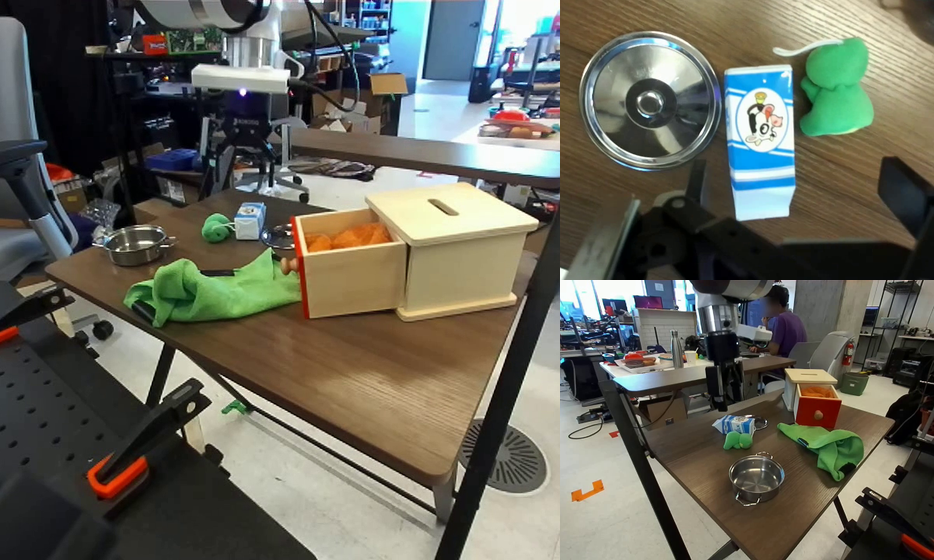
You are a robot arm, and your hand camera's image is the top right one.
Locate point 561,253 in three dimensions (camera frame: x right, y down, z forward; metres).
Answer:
(-0.144, 0.088, 0.246)

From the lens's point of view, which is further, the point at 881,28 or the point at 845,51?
the point at 881,28

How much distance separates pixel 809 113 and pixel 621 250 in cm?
16.7

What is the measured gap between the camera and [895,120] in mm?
251

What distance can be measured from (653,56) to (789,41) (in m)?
0.098

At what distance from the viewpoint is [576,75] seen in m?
0.221

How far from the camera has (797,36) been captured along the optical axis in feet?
0.756

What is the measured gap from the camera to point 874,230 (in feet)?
0.877

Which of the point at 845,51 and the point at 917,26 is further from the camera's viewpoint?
the point at 917,26

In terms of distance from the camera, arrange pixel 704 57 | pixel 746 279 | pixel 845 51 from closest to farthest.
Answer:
1. pixel 746 279
2. pixel 845 51
3. pixel 704 57

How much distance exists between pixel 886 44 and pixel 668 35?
0.160 meters

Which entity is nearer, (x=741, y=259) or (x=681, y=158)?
(x=741, y=259)

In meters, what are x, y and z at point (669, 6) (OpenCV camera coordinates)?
(-0.054, -0.093, 0.218)

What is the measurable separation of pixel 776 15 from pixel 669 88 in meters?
0.092

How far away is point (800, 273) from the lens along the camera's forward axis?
0.073 meters

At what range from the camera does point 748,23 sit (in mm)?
225

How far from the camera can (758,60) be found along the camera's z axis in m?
0.231

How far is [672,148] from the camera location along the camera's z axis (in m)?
0.236

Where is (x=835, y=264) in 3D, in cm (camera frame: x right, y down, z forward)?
(2.4, 3.4, 8.7)

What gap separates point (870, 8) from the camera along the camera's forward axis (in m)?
0.231

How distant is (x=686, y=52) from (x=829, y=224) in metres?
0.175

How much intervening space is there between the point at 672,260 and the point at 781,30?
17.6 cm

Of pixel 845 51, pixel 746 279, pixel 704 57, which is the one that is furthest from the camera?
pixel 704 57
